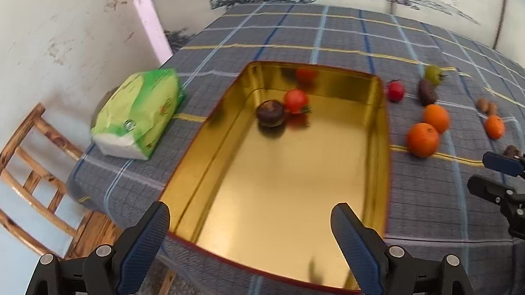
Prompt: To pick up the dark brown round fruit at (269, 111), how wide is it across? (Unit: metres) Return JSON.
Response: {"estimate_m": 0.033}

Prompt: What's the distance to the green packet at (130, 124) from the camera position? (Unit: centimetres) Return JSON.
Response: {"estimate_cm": 26.0}

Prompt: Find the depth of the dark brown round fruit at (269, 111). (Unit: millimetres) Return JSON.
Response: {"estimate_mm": 257}

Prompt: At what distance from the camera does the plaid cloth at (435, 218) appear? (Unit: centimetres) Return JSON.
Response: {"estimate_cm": 15.8}

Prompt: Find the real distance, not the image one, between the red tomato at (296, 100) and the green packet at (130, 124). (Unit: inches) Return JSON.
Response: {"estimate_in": 8.3}

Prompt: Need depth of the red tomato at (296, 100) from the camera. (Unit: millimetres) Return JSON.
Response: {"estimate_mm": 258}

